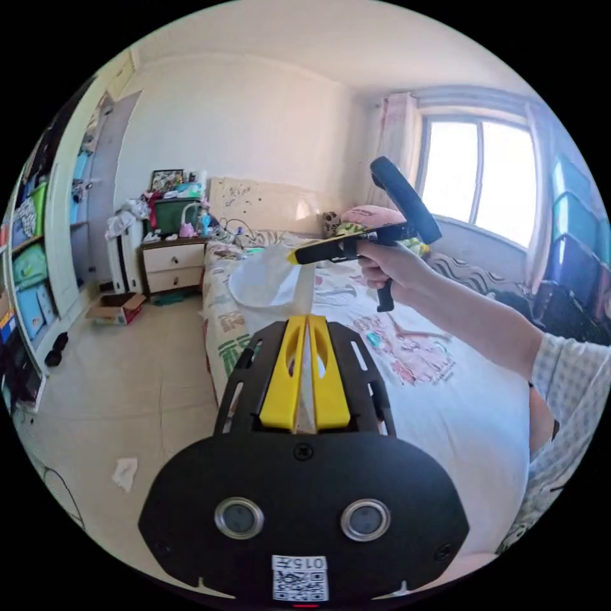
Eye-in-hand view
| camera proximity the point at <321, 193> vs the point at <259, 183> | The point at <259, 183> |
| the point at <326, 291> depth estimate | 636 millimetres |
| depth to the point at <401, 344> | 403 millimetres |
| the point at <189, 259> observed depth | 1312 millimetres |
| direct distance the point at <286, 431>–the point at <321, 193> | 2800 millimetres |
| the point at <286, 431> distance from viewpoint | 58 millimetres |
